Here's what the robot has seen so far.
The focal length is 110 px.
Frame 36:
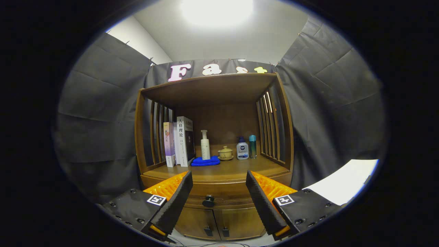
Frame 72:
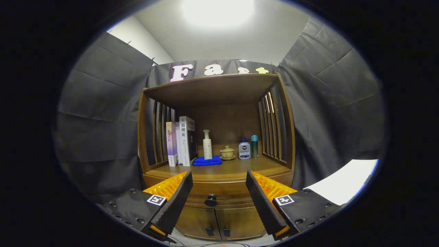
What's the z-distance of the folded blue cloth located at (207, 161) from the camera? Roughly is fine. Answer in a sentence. I'd say 510 mm.
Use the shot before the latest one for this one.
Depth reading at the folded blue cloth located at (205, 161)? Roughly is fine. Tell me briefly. Estimated at 507 mm.
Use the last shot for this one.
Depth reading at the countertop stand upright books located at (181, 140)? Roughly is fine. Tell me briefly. Depth: 500 mm.
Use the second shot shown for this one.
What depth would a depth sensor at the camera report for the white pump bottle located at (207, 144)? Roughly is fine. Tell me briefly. Estimated at 572 mm.
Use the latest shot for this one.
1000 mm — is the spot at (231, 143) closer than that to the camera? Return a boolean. True
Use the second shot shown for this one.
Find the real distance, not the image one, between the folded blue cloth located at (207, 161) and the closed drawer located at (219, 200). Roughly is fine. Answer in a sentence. They're about 240 mm apart.
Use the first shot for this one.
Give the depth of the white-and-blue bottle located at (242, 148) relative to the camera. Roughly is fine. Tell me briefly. Close to 574 mm.
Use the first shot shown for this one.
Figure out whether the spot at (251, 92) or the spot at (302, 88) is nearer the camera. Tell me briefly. The spot at (251, 92), by the look of it.
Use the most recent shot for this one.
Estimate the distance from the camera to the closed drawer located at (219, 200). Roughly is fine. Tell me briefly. Approximately 298 mm.
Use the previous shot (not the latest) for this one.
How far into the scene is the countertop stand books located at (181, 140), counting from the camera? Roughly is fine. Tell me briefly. Depth: 493 mm.
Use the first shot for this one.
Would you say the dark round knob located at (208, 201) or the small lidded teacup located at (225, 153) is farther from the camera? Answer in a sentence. My answer is the small lidded teacup.
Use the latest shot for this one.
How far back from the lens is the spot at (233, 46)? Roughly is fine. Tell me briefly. Roughly 2265 mm from the viewpoint.
